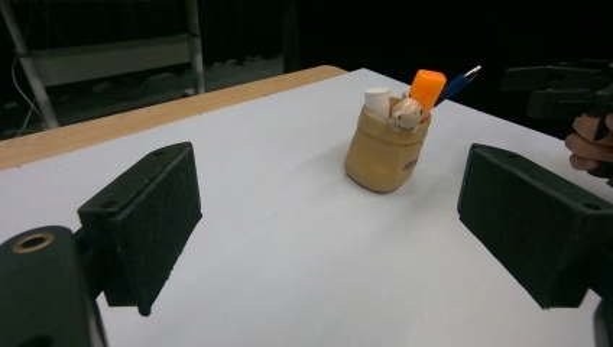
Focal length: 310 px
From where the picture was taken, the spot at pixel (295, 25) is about 1.497 m away.
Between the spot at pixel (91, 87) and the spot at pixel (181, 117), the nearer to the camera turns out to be the spot at pixel (181, 117).
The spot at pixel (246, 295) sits 0.224 m from the camera.
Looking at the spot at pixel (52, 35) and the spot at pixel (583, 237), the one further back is the spot at pixel (52, 35).
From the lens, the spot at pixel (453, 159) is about 0.409 m away.
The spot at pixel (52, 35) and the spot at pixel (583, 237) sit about 2.079 m from each other.
